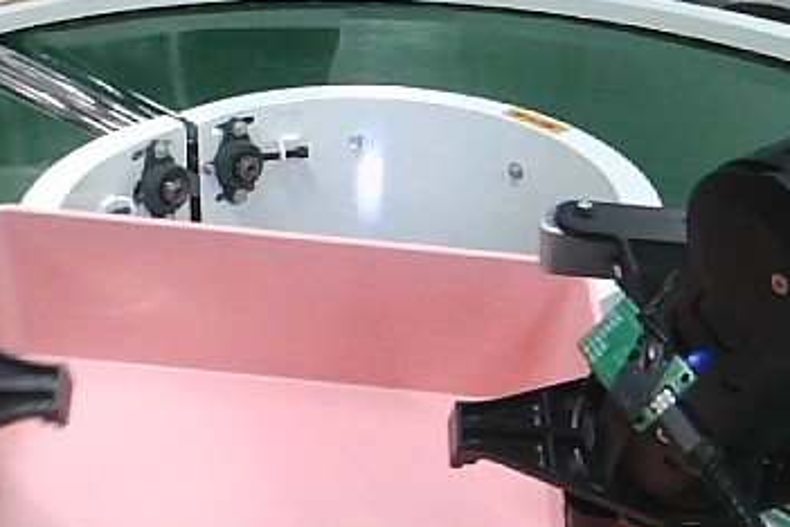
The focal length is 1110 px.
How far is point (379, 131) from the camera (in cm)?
135.6
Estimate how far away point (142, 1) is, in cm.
176.0
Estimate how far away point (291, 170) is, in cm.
137.2
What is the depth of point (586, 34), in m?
1.748
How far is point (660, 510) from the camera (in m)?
0.423
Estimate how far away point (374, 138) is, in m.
1.359
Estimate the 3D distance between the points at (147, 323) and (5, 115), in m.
0.835
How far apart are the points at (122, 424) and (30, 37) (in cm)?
118.8
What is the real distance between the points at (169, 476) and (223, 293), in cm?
10.4
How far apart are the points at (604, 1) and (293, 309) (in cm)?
126.9
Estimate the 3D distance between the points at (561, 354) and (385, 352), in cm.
9.7
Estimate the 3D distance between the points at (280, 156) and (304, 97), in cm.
7.7
